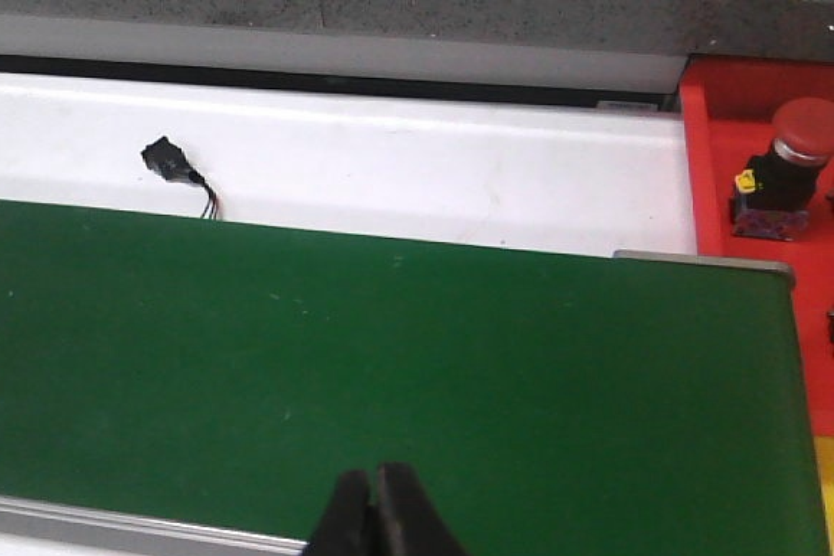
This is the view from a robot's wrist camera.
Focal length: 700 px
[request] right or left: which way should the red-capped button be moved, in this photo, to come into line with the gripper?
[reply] left
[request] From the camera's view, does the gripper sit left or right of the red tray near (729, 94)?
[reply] left
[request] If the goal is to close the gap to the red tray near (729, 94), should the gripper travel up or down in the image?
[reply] up
